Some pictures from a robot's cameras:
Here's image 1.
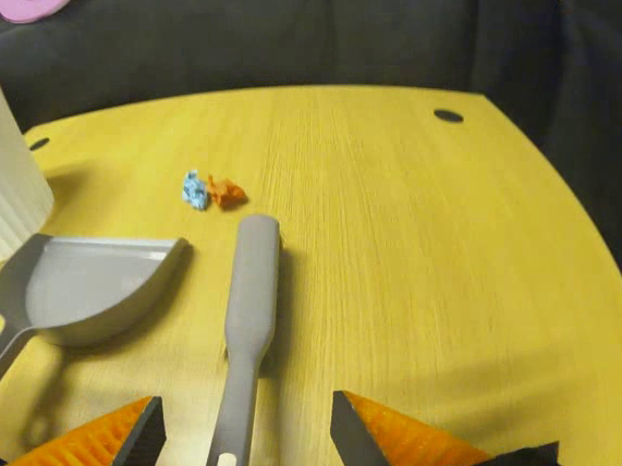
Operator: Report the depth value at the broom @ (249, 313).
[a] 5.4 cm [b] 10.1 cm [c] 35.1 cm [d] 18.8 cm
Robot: d
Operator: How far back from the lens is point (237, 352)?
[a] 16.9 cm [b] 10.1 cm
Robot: a
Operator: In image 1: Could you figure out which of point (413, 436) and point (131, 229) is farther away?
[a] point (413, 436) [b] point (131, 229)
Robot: b
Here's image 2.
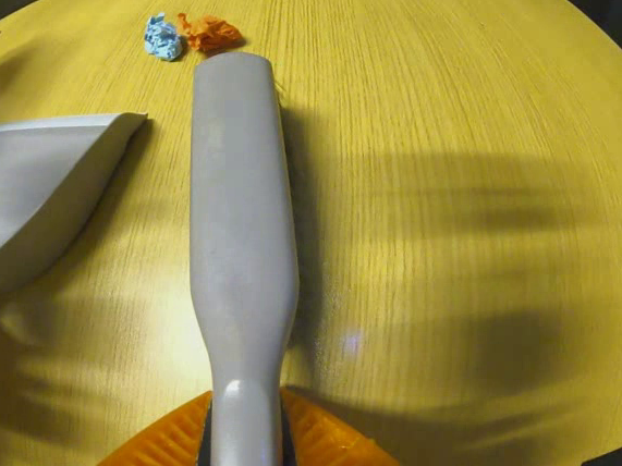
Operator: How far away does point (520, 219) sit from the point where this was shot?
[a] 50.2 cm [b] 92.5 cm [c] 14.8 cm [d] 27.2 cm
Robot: c
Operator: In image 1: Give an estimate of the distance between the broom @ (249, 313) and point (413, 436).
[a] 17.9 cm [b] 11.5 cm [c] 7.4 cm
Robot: b
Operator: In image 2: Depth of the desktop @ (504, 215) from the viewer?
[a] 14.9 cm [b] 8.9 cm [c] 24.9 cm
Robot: a
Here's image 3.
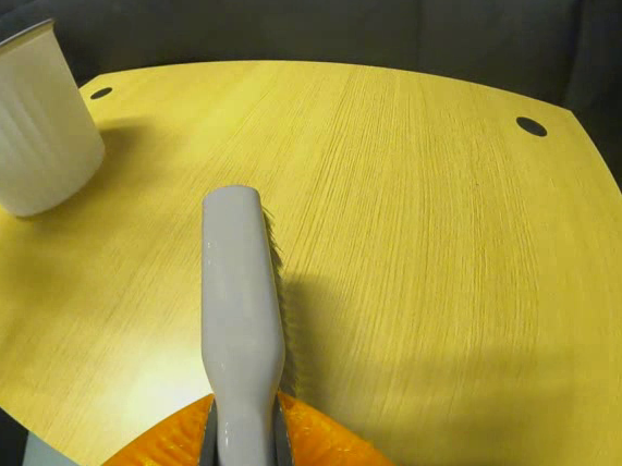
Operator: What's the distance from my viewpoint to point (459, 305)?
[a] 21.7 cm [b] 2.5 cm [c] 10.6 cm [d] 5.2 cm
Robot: a
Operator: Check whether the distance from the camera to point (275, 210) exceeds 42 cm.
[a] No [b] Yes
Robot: a
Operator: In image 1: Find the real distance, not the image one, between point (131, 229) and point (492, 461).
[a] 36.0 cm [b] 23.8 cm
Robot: a
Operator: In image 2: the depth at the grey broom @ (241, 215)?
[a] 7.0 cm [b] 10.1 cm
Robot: b
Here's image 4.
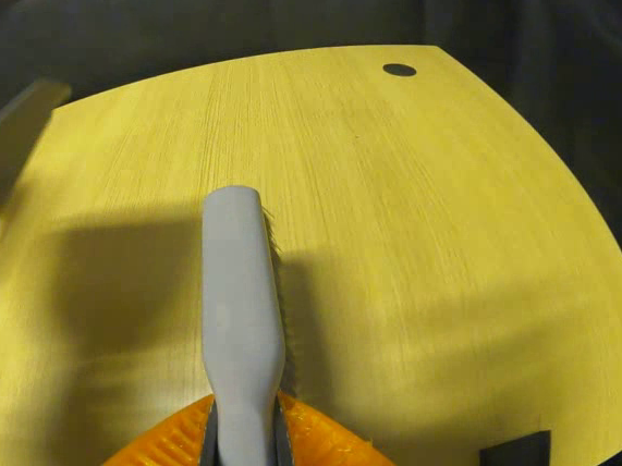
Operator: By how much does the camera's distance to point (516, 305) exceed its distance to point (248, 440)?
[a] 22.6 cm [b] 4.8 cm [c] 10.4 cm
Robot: c
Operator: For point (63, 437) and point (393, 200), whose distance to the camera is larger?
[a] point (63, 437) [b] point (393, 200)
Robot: b
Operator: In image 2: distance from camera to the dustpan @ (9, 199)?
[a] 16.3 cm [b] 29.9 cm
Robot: a
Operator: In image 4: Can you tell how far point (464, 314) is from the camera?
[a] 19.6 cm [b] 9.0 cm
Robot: a
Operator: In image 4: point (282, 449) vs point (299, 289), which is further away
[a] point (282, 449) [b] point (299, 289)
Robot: b
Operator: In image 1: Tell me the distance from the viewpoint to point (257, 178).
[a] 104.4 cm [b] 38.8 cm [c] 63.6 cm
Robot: b
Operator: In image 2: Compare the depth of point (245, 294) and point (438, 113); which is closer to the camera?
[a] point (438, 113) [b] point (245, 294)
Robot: b
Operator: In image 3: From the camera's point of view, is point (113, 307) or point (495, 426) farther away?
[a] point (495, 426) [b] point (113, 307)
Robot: b
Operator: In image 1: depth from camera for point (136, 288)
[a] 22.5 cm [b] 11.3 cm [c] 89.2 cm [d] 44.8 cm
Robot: a
